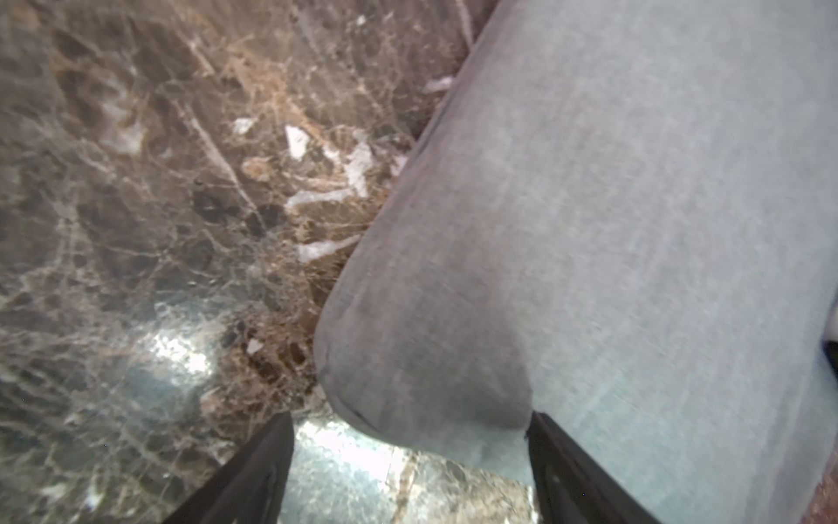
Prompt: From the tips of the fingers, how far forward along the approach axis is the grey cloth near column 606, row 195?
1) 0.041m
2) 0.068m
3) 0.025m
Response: 1

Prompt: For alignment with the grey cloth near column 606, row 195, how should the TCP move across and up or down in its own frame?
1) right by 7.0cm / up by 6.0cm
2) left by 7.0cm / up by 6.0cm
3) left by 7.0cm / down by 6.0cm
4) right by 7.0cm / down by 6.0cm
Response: 1

